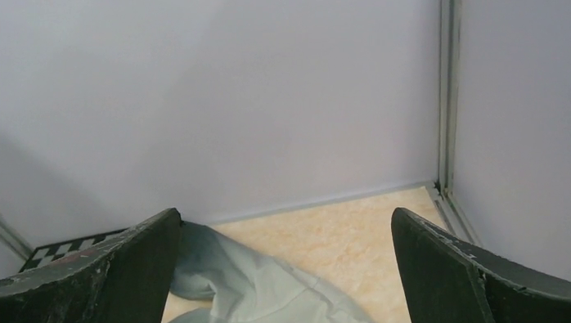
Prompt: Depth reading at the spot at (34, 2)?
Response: Roughly 0.671m

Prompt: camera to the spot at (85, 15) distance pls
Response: Roughly 0.684m

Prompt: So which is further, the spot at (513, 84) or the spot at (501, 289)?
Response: The spot at (513, 84)

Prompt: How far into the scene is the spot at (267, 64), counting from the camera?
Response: Roughly 0.741m

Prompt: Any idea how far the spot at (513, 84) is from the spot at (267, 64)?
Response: Roughly 0.448m

